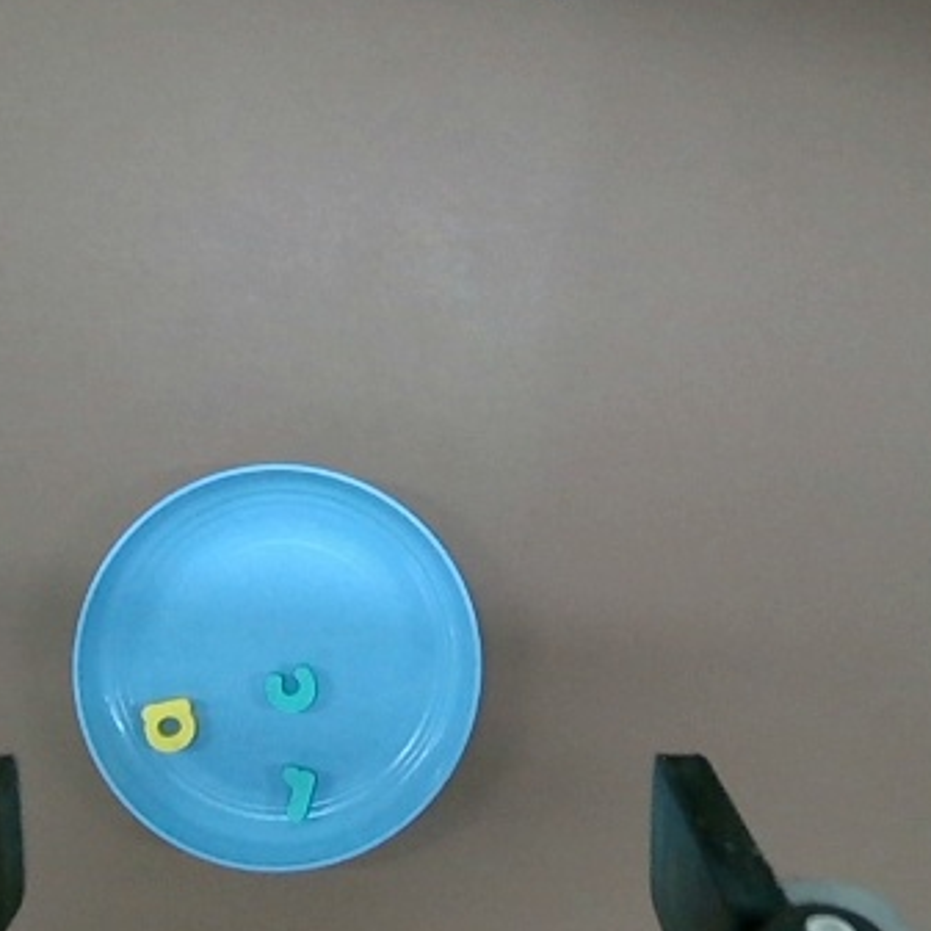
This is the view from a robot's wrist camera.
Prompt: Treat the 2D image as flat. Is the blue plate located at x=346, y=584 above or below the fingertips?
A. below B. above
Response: B

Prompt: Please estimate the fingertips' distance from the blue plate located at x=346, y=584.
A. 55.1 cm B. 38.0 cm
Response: B

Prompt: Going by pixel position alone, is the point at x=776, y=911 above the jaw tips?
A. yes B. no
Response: B

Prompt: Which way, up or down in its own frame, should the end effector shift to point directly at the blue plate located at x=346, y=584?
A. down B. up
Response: A

